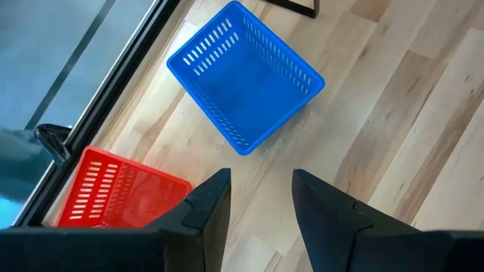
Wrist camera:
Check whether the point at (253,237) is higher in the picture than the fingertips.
No.
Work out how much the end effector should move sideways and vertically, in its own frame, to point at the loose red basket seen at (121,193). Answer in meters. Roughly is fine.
To center the loose red basket seen at (121,193) on the tool axis, the gripper moves 0.18 meters left and 0.13 meters down.
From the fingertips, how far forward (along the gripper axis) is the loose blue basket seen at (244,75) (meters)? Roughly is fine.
Close to 0.24 meters.
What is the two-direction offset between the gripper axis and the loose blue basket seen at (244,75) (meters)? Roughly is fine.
Move the gripper 0.01 meters left and 0.02 meters up.
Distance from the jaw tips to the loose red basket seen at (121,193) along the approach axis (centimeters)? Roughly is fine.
The loose red basket seen at (121,193): 20 centimeters.
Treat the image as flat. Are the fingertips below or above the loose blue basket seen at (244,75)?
In the image, the fingertips are below the loose blue basket seen at (244,75).
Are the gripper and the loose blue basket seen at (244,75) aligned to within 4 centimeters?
yes
